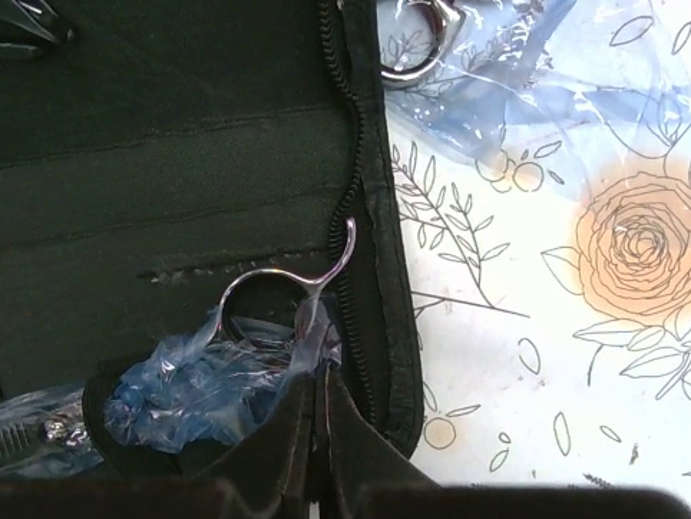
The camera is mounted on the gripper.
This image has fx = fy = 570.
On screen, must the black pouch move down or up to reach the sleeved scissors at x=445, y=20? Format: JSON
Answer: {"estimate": "up"}
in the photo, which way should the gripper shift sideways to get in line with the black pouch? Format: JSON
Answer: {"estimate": "left"}
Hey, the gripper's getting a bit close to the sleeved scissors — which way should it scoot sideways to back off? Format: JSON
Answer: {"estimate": "left"}
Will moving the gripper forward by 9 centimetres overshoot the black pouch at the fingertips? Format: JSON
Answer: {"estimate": true}
